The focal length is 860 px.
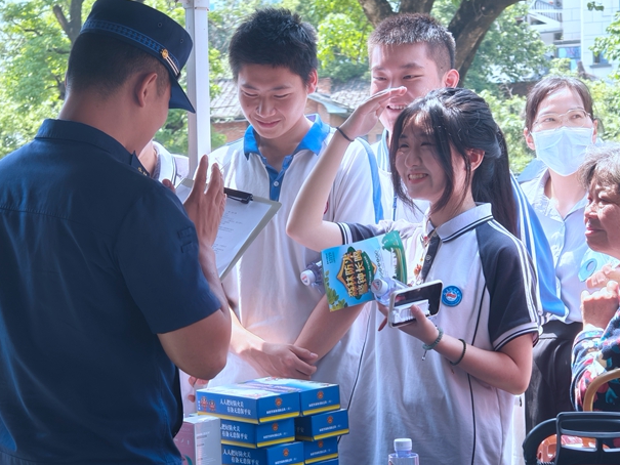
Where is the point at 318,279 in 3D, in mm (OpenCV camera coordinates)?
(24, 140, 2572)

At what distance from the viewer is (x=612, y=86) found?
22.2 metres

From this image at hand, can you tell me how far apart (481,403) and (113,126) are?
1217 millimetres

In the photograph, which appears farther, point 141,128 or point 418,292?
point 418,292

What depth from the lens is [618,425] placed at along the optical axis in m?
1.73

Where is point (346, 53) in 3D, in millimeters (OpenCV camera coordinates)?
(615, -2999, 14508)

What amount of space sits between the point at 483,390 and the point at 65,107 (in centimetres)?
130

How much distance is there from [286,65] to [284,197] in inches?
16.3

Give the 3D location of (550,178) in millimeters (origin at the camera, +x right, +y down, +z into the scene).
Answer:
(1067, -237, 3848)

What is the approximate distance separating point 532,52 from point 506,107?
5939 millimetres

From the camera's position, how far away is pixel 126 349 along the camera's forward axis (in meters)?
1.64

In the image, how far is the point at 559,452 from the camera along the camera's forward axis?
1.70m

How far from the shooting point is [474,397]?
2278 mm

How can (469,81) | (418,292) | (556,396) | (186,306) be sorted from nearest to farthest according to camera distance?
(186,306), (418,292), (556,396), (469,81)

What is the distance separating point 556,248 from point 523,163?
22.2 meters

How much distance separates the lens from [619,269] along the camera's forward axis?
293cm

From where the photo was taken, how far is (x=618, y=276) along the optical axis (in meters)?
2.91

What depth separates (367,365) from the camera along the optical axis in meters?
2.47

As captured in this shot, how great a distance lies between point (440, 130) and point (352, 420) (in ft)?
2.82

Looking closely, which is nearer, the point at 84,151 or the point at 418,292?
the point at 84,151

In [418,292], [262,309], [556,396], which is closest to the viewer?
[418,292]

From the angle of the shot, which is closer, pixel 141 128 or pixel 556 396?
pixel 141 128

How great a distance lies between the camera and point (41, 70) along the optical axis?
59.2ft
